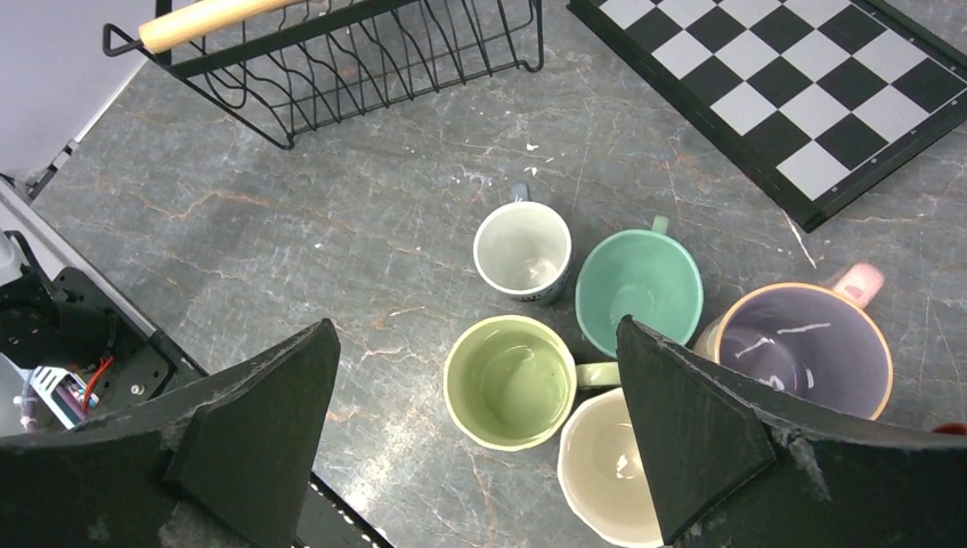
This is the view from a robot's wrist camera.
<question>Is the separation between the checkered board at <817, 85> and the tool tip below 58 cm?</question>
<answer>Yes</answer>
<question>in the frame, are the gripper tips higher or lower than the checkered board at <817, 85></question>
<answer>Lower</answer>
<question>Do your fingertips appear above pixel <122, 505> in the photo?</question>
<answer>Yes</answer>
